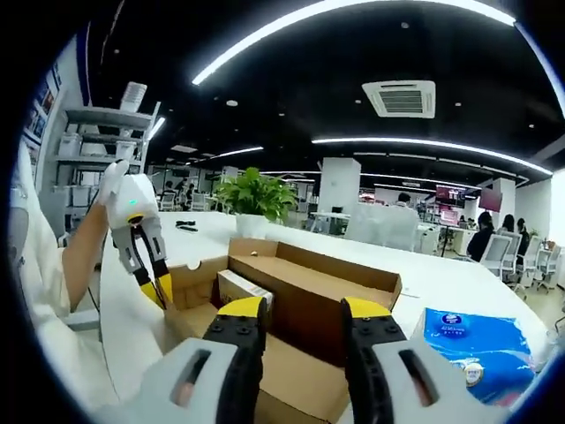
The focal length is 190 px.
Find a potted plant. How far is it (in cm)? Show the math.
Pixel: (256, 193)
Edges: (235, 177), (273, 221)
Apparent size = √((273 − 235)² + (221 − 177)²) = 58 px
Real size ≈ 25.4 cm
Depth = focal length × real size / apparent size = 190 × 25.4 / 58 = 83.2 cm
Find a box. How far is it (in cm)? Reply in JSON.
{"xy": [309, 300], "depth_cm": 24.0}
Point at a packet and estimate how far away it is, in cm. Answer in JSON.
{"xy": [240, 283], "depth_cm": 28.6}
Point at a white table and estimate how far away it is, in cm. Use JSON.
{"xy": [441, 283], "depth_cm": 45.6}
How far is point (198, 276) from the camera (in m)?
0.28
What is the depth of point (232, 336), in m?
0.07
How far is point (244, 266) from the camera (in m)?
0.32
